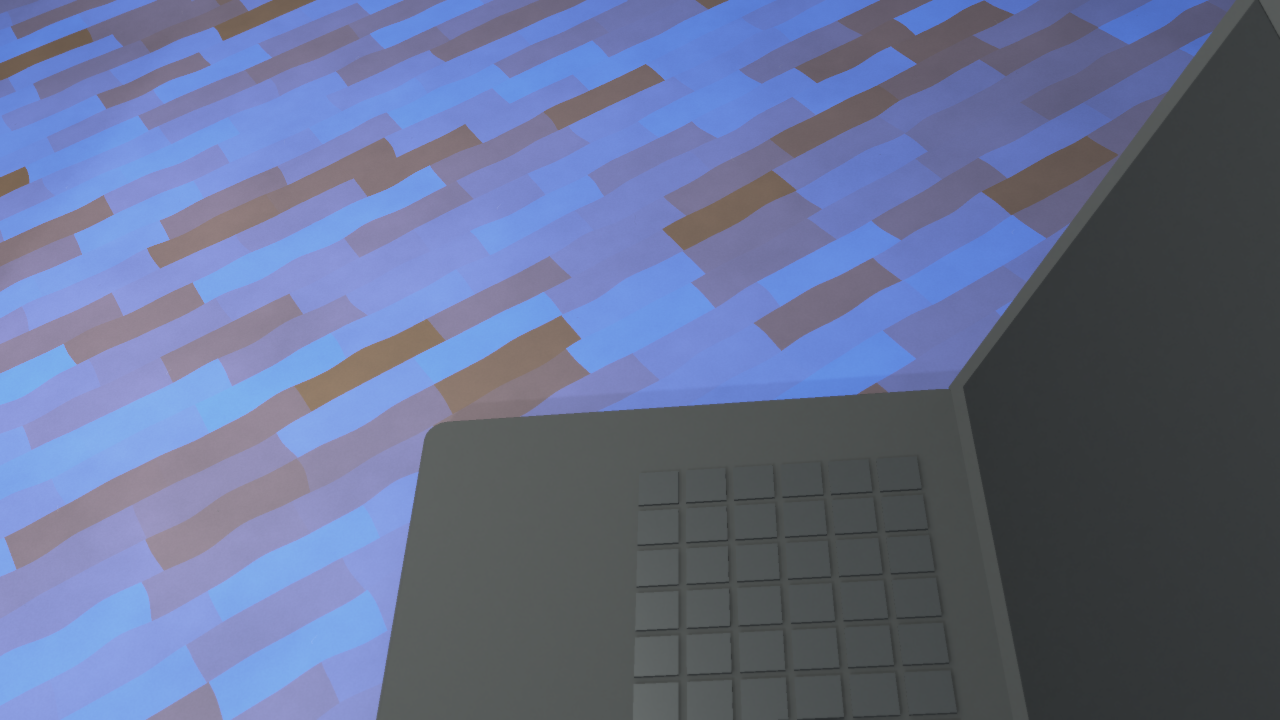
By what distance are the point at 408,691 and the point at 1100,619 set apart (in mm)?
241

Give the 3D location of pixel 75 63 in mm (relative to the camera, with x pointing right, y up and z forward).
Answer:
(-357, 188, 828)

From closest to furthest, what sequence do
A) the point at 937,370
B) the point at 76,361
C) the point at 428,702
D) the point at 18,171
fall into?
the point at 428,702, the point at 937,370, the point at 76,361, the point at 18,171

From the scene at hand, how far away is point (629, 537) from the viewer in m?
0.51

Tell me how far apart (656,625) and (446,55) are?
0.43 meters

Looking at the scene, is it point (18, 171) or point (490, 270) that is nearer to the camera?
point (490, 270)

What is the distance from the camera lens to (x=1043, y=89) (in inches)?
27.07

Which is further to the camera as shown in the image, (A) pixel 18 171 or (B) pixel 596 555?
(A) pixel 18 171

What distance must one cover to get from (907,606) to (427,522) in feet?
0.63

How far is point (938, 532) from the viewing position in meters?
0.49

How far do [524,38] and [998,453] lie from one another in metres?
0.42

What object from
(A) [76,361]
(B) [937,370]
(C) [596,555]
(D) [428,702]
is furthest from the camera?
(A) [76,361]

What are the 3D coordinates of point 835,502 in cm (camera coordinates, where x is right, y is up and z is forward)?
(7.6, -5.5, 50.9)

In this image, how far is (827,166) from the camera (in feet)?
2.19

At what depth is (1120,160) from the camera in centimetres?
45.3

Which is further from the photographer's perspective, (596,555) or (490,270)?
(490,270)

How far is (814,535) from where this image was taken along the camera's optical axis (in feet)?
1.64

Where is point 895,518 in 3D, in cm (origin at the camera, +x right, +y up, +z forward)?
(9.8, -6.1, 50.0)

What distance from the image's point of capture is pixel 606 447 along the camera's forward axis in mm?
543

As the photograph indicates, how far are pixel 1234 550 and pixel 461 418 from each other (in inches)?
13.06

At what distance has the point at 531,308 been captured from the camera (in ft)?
2.04

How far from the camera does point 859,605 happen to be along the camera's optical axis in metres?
0.48

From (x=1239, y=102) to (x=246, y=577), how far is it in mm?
406
